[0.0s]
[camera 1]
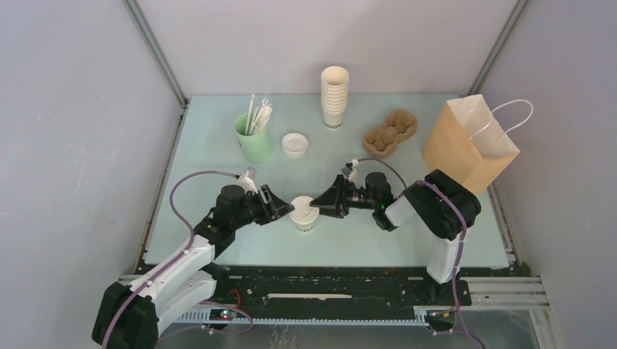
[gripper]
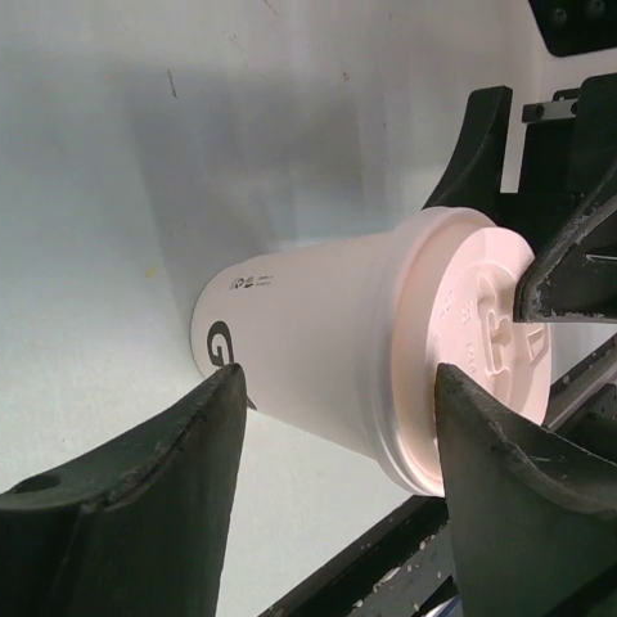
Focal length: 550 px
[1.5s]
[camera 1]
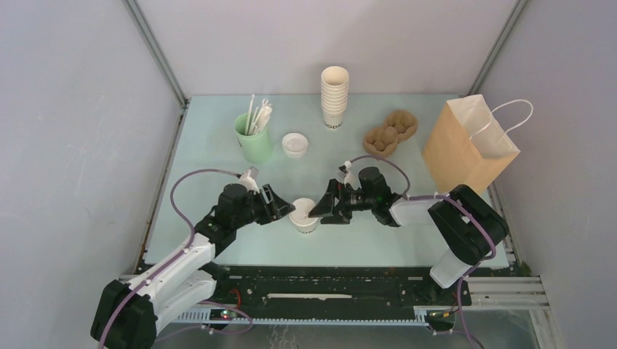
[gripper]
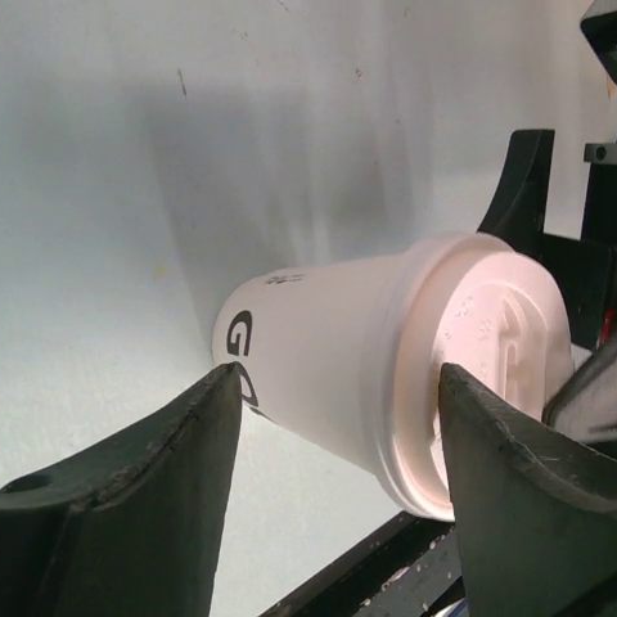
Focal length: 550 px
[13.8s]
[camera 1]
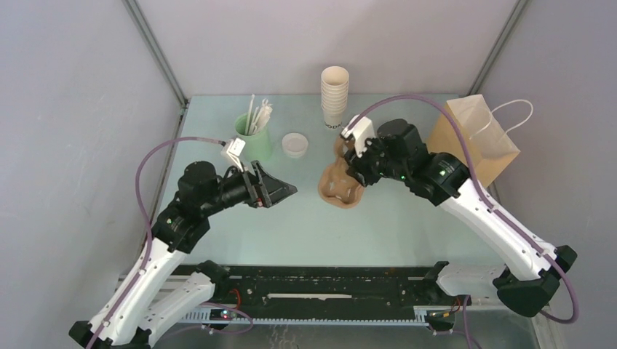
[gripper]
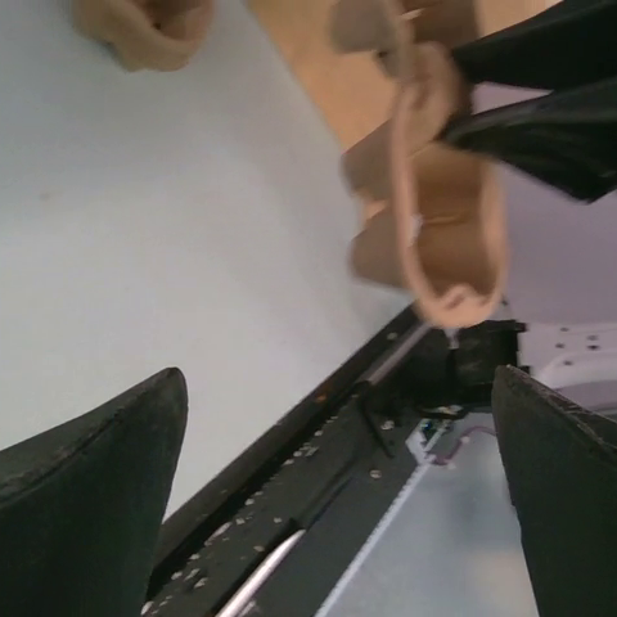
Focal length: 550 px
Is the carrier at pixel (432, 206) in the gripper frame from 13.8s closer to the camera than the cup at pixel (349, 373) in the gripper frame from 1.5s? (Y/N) N.
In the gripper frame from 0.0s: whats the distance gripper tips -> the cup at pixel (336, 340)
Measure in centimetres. 1.2 centimetres.
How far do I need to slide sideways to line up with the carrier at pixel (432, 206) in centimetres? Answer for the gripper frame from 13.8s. Right 4.7 centimetres.
